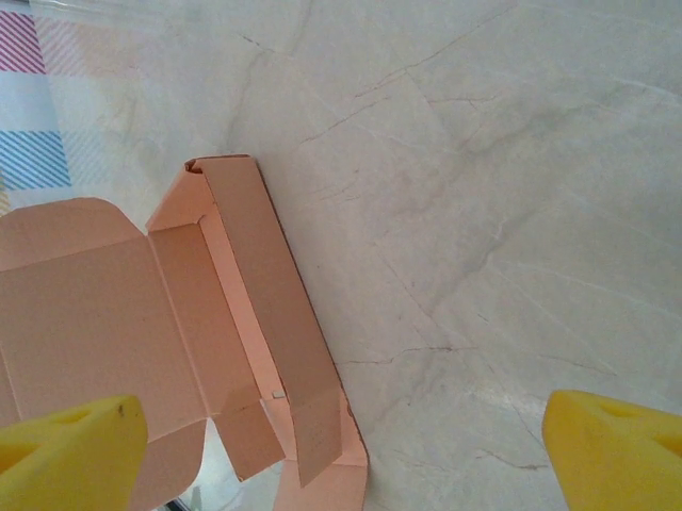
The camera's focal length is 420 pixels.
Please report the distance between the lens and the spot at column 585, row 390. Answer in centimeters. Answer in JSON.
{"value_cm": 14}
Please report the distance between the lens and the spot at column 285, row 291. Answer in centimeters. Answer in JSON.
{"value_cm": 23}
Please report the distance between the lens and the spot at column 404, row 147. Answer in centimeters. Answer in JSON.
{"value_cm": 18}
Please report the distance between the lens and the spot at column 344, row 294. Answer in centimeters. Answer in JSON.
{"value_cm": 22}
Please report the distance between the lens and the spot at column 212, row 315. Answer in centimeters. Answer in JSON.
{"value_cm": 31}
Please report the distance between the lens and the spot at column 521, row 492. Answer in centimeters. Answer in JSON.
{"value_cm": 17}
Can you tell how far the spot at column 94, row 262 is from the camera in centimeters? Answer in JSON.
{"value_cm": 28}
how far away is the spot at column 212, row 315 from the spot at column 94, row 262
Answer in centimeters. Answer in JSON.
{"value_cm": 9}
